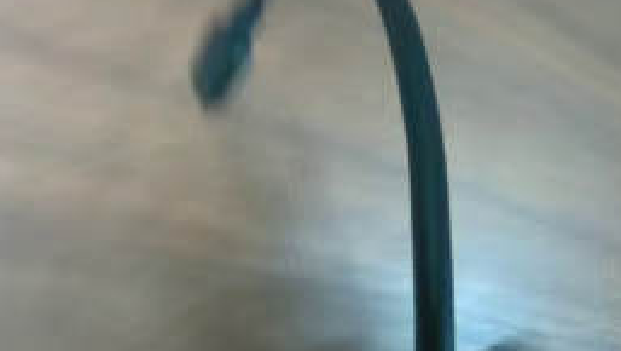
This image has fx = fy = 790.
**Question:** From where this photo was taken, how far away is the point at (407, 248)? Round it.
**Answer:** approx. 35 centimetres

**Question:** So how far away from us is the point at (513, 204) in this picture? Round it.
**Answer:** approx. 39 centimetres

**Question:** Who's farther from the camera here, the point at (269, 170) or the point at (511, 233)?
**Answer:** the point at (511, 233)

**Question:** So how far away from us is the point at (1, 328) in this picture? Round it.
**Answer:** approx. 28 centimetres

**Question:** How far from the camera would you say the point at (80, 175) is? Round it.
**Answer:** approx. 29 centimetres

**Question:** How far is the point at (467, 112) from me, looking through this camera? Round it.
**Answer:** approx. 37 centimetres

